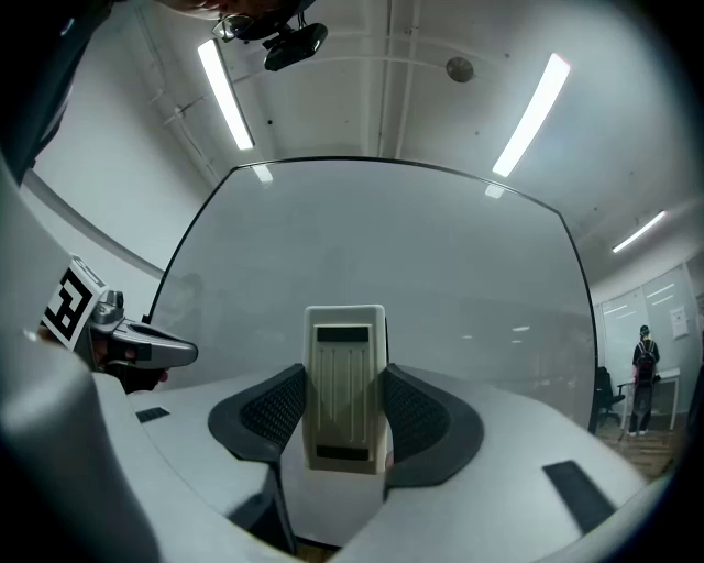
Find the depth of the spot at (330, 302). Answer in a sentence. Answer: Its depth is about 27.2 cm.
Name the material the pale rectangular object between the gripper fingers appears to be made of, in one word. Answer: Plastic
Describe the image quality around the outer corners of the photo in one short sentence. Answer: The corners fade to black from the fisheye lens.
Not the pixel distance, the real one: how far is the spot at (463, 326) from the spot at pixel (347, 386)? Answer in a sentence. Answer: I get 24.2 cm.
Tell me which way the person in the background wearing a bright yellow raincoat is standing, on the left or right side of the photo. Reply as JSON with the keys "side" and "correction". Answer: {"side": "right", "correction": "The person is wearing dark clothing, not a bright yellow raincoat."}
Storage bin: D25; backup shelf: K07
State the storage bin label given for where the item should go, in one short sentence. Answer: The item should go in storage bin D25.
